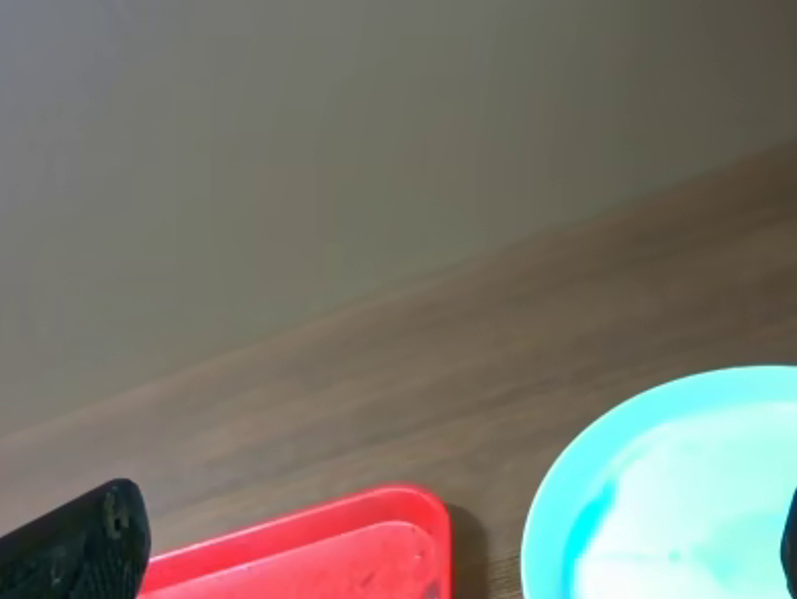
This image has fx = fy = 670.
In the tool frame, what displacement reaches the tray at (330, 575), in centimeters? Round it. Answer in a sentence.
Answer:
The hand-frame displacement from the fingertips to the tray at (330, 575) is 7 centimeters to the left, 22 centimeters down and 18 centimeters forward.
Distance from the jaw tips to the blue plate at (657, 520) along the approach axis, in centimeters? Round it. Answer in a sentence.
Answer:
The forward offset of the blue plate at (657, 520) from the gripper's fingertips along the approach axis is 15 centimeters.
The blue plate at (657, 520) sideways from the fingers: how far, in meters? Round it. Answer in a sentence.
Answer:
Lining my fingers up with the blue plate at (657, 520) takes a sideways move of 0.08 meters to the right.
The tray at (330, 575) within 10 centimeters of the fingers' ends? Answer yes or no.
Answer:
no
